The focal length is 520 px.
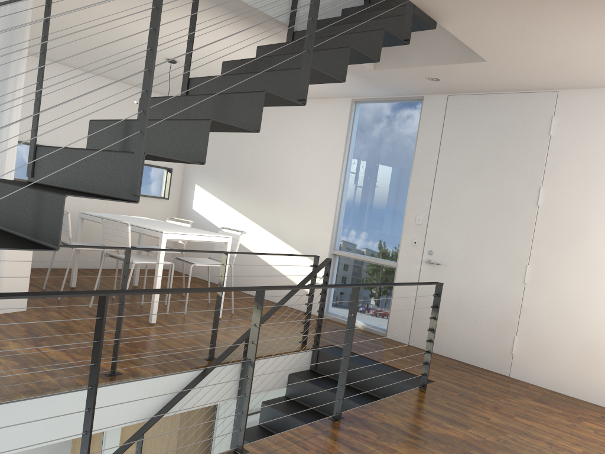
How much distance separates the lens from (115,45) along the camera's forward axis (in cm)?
446

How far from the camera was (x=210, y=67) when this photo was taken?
4.77m

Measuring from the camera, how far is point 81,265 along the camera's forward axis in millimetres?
6060

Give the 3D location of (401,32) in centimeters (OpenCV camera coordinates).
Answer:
(53, -112, 281)

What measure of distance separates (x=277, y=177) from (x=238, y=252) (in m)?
2.46

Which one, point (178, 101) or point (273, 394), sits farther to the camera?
point (273, 394)

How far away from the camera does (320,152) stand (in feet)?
17.7

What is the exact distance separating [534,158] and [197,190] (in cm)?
413

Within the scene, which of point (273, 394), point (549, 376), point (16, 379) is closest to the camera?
point (16, 379)

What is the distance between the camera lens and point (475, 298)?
13.9 ft

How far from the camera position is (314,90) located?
16.6 feet

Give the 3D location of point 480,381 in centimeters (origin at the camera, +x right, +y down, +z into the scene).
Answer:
(129, 102, 379)

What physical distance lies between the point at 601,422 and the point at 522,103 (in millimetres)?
2344

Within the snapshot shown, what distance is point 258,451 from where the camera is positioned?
2241 mm

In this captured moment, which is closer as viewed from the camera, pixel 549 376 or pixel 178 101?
pixel 178 101

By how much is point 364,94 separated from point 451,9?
7.22 feet

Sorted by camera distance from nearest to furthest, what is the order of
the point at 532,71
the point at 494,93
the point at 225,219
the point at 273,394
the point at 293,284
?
the point at 532,71 → the point at 494,93 → the point at 273,394 → the point at 293,284 → the point at 225,219

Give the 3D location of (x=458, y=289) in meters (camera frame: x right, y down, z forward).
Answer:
(1.29, 0.41, 4.34)

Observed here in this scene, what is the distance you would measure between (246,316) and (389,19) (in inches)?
114

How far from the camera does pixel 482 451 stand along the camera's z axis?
2.57 metres

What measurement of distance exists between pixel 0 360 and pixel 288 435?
165cm

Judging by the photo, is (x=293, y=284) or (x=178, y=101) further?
(x=293, y=284)

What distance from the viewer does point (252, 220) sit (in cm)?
600
